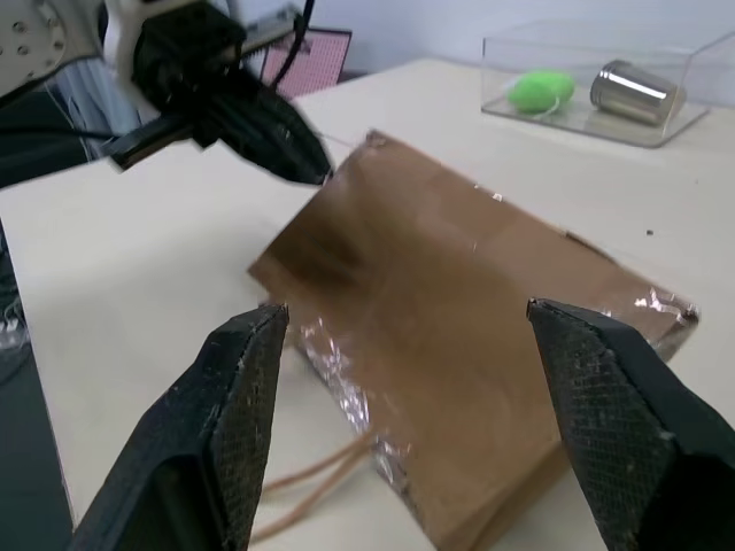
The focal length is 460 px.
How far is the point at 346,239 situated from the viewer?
0.243 m

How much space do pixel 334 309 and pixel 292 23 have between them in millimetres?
149

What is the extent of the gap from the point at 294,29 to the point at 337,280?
0.440ft

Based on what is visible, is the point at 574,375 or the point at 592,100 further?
the point at 592,100

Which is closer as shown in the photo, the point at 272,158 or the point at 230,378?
the point at 230,378

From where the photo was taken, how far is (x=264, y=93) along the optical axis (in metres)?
0.218

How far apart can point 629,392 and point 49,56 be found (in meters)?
0.297

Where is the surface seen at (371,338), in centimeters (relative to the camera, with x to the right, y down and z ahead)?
(0.5, 3.1, 22.7)

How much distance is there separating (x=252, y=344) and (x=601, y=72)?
62.8cm

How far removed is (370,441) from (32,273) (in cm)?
36.0

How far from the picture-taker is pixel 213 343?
7.6 centimetres

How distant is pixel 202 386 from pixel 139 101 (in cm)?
20.9

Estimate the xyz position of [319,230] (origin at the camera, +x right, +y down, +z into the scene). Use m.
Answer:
(-0.023, -0.026, 0.252)

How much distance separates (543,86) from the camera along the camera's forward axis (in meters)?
0.577

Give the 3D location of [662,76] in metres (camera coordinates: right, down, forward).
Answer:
(0.349, -0.233, 0.522)

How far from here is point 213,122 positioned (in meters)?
0.220

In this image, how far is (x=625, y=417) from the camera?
6.6 centimetres

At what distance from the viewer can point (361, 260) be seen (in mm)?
238

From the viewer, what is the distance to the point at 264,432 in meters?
0.082

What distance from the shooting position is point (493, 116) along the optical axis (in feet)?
1.929

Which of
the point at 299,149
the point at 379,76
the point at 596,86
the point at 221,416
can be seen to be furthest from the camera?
the point at 379,76

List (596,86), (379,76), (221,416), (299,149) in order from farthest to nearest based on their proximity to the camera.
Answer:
(379,76)
(596,86)
(299,149)
(221,416)

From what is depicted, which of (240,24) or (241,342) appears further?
(240,24)
